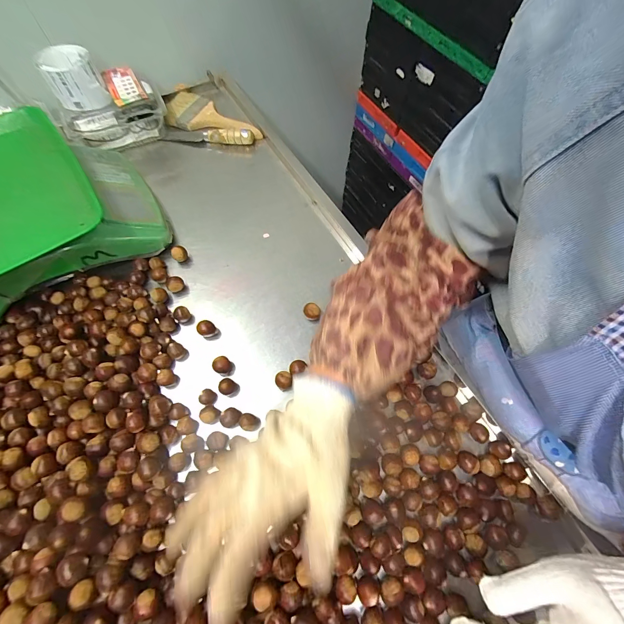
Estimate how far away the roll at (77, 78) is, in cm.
51.0
